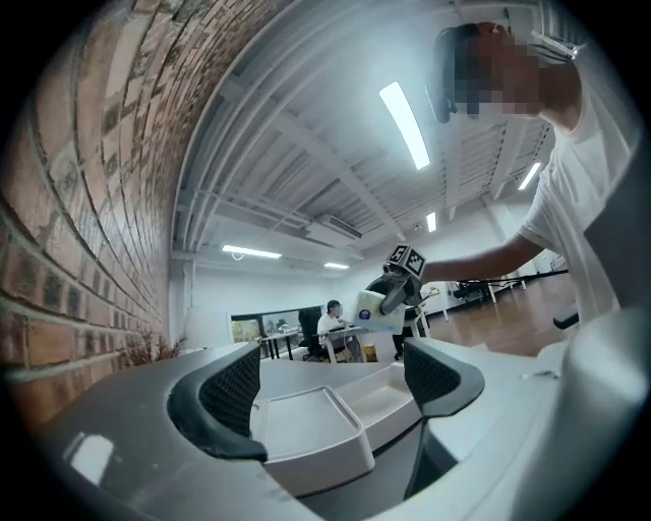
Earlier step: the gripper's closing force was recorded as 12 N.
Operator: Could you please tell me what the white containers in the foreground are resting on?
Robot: A pale grey table
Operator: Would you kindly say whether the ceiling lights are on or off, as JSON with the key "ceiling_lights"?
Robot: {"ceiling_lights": "on"}
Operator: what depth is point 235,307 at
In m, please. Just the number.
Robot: 3.24
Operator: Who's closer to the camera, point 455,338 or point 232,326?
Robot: point 455,338
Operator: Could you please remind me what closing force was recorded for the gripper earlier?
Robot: The recorded closing force was 12 N.
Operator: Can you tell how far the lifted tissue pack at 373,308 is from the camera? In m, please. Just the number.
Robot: 0.32
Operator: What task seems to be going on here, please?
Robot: Moving a soft pack with a handheld gripper
